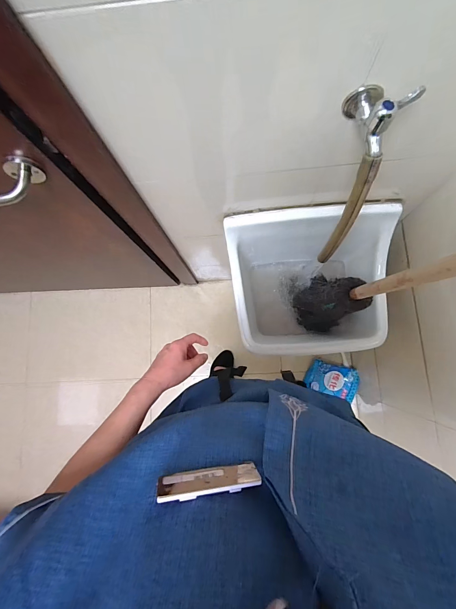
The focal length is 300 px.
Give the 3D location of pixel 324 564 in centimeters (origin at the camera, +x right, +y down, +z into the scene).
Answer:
(5.1, 13.8, 15.7)

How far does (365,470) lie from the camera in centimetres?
21.4

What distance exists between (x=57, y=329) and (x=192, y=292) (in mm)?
669

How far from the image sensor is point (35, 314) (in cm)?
136.1

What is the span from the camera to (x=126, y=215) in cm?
70.6

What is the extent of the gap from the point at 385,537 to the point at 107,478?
186 mm

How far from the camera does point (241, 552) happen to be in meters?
0.161

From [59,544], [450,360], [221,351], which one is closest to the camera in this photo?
[59,544]

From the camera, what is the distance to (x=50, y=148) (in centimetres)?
46.9

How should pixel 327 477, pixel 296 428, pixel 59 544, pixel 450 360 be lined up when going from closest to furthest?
pixel 59 544 → pixel 327 477 → pixel 296 428 → pixel 450 360

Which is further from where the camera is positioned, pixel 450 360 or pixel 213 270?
pixel 213 270

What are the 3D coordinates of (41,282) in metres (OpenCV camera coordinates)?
(-0.839, -0.098, 1.331)

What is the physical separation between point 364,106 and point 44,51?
0.407 m

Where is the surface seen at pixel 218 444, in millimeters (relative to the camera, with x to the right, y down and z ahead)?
(-7, 112, 237)

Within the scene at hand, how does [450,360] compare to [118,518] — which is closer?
[118,518]

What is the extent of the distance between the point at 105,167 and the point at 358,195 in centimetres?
43.6

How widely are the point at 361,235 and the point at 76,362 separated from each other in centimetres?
135.0

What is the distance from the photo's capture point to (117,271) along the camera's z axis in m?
1.354

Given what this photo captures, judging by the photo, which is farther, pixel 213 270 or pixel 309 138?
pixel 213 270

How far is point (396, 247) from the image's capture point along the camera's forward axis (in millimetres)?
852

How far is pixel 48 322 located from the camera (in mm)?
1398

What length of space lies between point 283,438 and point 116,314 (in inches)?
53.70

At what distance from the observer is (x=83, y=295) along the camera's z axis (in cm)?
141.7
